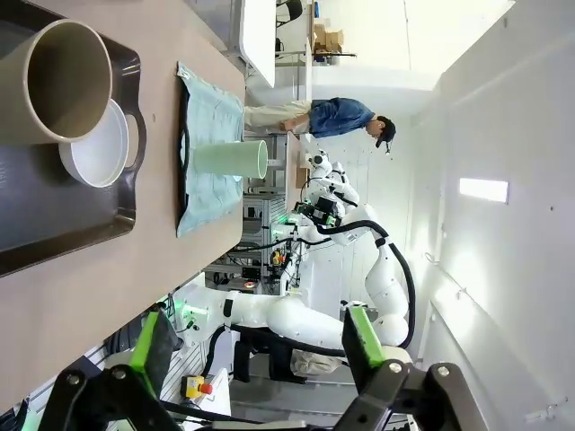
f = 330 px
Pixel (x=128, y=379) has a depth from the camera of nine centimetres.
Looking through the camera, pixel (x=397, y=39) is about three hundred seventy-four centimetres away.
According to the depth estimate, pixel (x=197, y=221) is seventy-six centimetres from the camera.
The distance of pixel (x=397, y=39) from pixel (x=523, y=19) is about two hundred thirteen centimetres.
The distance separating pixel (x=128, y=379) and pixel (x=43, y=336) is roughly thirty-five centimetres.
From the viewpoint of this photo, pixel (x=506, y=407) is one hundred eighty-five centimetres away.
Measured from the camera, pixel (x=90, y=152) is thirty-eight centimetres away.
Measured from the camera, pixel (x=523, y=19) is one hundred eighty-one centimetres away.
